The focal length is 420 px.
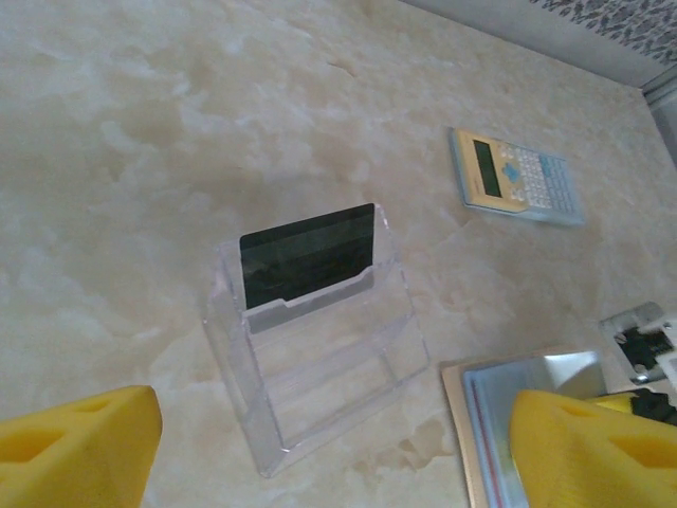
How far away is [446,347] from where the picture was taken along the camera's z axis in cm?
31.5

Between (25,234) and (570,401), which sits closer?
(570,401)

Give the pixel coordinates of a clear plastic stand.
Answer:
(317,360)

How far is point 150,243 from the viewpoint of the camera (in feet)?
0.788

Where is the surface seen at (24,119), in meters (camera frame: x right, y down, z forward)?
(-0.173, -0.078, 0.231)

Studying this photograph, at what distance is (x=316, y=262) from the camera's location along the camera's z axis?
22.1 cm

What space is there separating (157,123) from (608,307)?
0.457 metres

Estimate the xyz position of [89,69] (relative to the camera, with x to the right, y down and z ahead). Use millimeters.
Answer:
(-152, -118, 258)

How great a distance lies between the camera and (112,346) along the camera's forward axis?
0.703 ft

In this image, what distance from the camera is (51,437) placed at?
7.0 centimetres

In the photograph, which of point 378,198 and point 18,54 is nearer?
point 18,54

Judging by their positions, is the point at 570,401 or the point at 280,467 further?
the point at 280,467

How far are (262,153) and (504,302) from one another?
0.779 feet

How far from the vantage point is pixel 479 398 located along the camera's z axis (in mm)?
300

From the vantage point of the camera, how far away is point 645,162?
59.7 cm

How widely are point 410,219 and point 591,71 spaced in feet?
1.712

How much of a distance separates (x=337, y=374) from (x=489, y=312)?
0.155m

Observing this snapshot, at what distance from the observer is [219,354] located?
9.35 inches
